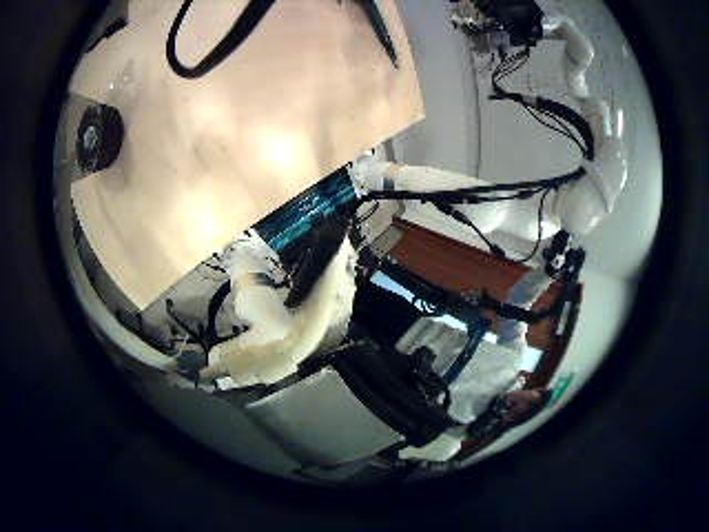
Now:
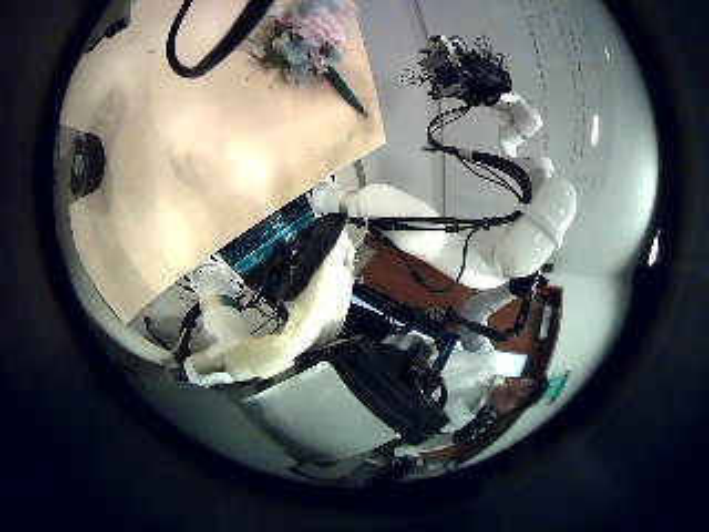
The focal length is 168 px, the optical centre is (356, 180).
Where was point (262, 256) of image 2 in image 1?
[299, 231]
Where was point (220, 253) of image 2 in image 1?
[254, 229]
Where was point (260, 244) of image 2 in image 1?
[297, 219]
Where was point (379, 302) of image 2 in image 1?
[414, 284]
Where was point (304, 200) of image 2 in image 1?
[343, 174]
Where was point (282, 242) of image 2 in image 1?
[320, 218]
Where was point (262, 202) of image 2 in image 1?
[303, 173]
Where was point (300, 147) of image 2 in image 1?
[342, 115]
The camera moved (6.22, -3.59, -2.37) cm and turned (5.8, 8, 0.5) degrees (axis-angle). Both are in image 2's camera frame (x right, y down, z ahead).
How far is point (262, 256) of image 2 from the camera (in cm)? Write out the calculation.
In image 1: (299, 231)
Lens distortion: too large to triangulate
Estimated depth ≈ 45.5 cm
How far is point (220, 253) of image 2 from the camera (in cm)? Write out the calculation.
In image 1: (254, 229)
Lens distortion: too large to triangulate
Estimated depth ≈ 35.4 cm
